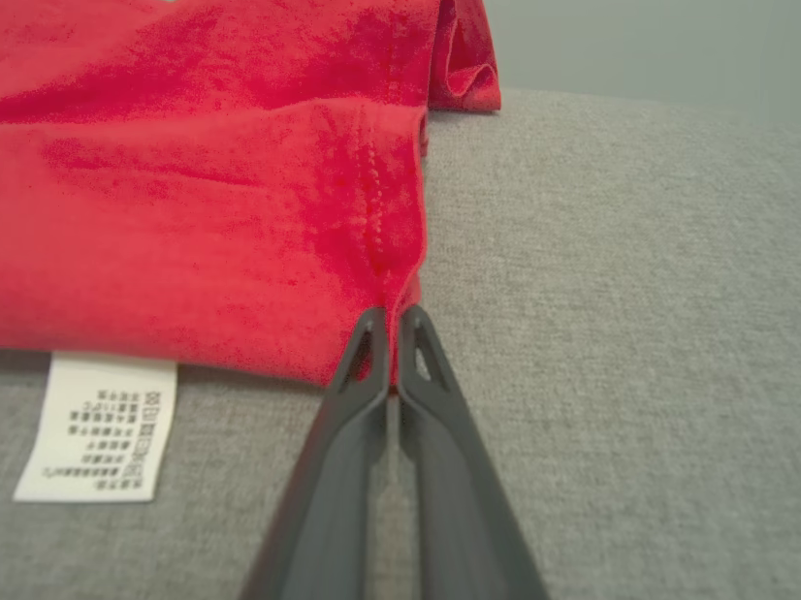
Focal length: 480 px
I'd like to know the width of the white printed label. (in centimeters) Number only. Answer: 3
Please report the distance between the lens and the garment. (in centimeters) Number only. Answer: 13
